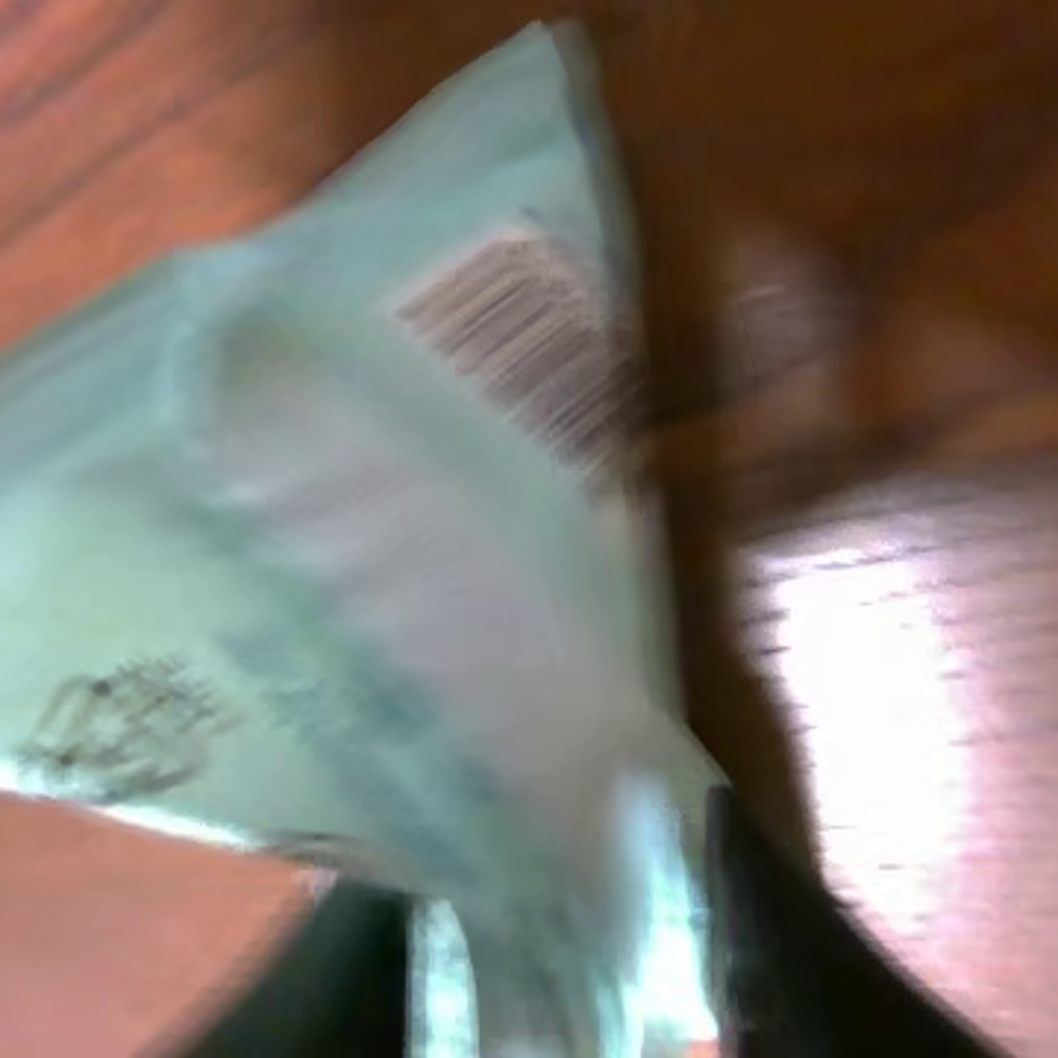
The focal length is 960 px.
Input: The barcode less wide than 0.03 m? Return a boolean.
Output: true
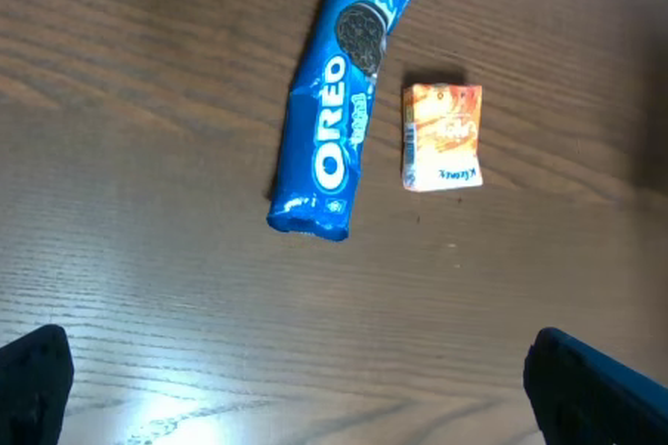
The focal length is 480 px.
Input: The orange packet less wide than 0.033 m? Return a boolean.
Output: false
